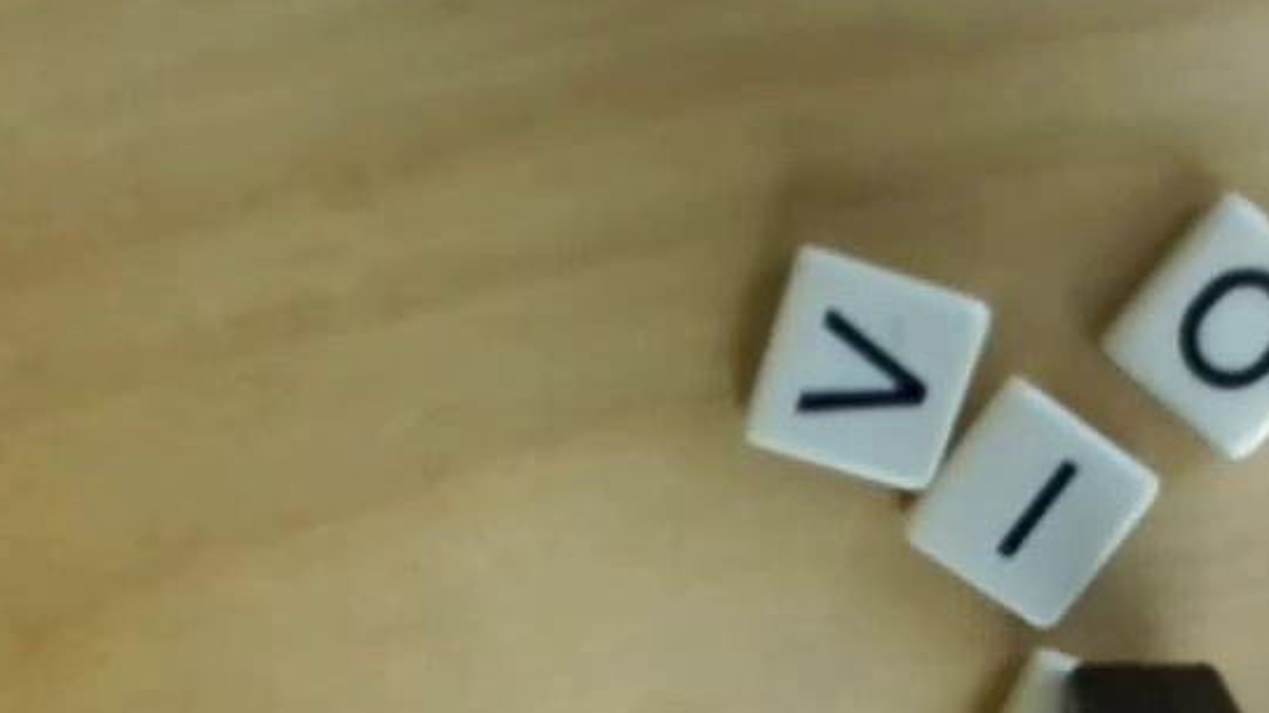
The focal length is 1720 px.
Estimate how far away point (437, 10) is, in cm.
14.4
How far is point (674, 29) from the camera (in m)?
0.15
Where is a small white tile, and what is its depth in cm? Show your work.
Location: (1028, 514)
Edge pixels: (976, 584), (1088, 428)
Size in the image = √((1088 - 976)² + (584 - 428)²) = 192 px
True size ≈ 1.8 cm
Distance from the camera = focal length · true size / size in the image = 1720 · 1.8 / 192 = 16.1 cm
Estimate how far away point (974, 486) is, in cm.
16.1
